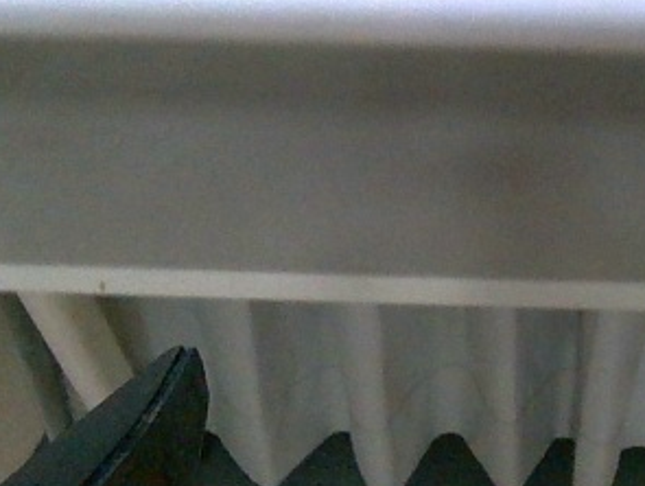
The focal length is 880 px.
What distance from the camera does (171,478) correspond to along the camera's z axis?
0.10 meters

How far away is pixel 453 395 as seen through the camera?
873mm

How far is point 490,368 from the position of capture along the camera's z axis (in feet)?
2.73

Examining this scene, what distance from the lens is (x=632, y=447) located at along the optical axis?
0.90 meters

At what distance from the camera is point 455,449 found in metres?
0.93

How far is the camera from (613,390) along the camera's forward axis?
801 millimetres
